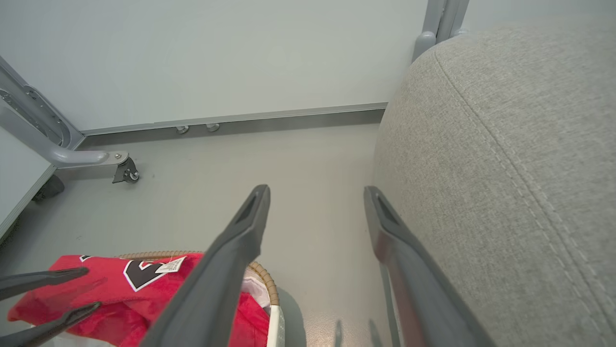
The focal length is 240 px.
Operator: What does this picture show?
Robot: A gripper's dark fingers reach over a grey floor, with a basket holding red cloth at the lower left and a grey fabric-covered piece of furniture on the right.
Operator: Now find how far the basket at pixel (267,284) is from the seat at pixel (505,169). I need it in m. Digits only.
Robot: 0.262
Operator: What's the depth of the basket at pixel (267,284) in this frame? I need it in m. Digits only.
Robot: 0.292
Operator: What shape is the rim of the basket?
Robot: The part of the rim in view is curved.
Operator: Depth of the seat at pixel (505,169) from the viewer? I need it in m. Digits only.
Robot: 0.139
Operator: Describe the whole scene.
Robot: The view looks down on a plain grey floor, with white panels on metal frames and wheels standing behind it. A large, rounded piece of furniture covered in grey fabric fills the right side, and a basket with red fabric in it sits at the lower left. Dark gripper fingers reach in from the bottom, and another pair of dark tips is at the left edge over the red fabric.
